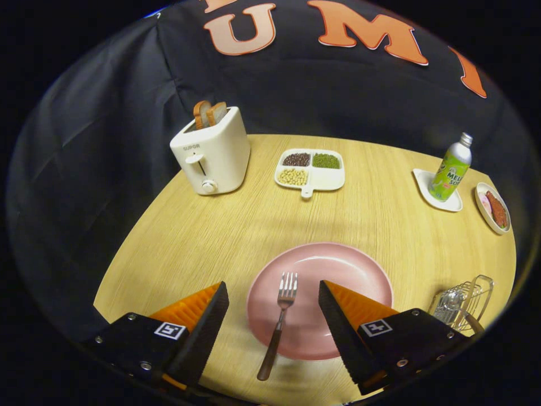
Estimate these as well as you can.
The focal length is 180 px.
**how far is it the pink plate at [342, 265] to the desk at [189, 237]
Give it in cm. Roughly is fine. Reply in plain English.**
The 3D distance between the pink plate at [342, 265] and the desk at [189, 237] comes to 29 cm.

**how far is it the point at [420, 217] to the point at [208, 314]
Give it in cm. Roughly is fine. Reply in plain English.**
The 3D distance between the point at [420, 217] and the point at [208, 314] comes to 41 cm.

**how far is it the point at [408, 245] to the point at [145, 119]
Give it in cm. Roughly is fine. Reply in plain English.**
The 3D distance between the point at [408, 245] and the point at [145, 119] comes to 100 cm.

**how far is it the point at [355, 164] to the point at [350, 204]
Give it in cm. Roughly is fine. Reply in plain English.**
The 3D distance between the point at [355, 164] and the point at [350, 204] comes to 17 cm.

